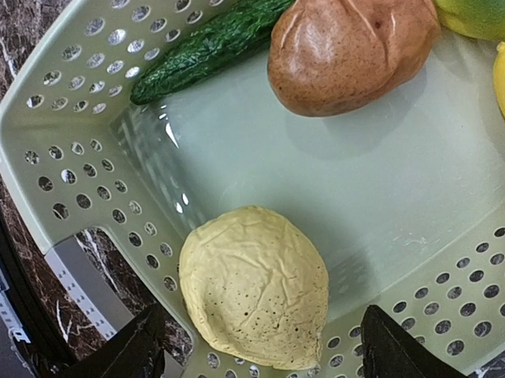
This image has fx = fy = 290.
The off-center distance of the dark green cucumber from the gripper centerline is 11 mm to the left.
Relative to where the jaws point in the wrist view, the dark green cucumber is 95 mm up.
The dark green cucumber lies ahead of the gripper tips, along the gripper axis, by 78 mm.
